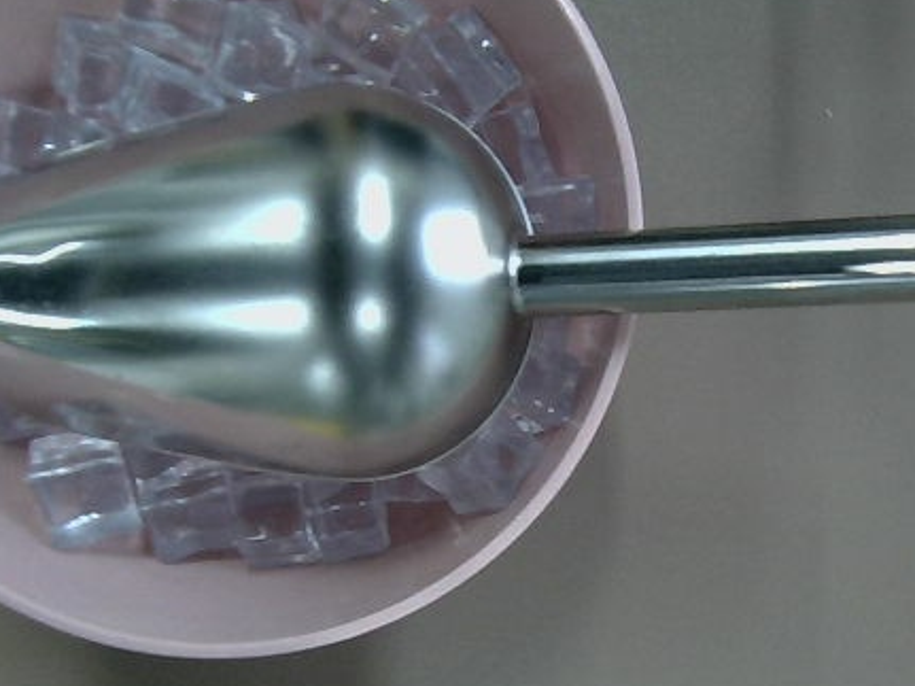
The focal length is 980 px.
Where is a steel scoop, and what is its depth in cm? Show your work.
Location: (300, 283)
Edges: (404, 467), (453, 120)
Size in the image = sqrt((453 - 404)^2 + (467 - 120)^2) = 350 px
Actual size ≈ 8.2 cm
Distance = focal length * actual size / size in the image = 980 * 8.2 / 350 = 23.0 cm
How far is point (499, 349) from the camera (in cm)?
22.9
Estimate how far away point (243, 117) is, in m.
0.228
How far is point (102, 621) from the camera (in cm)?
23.2
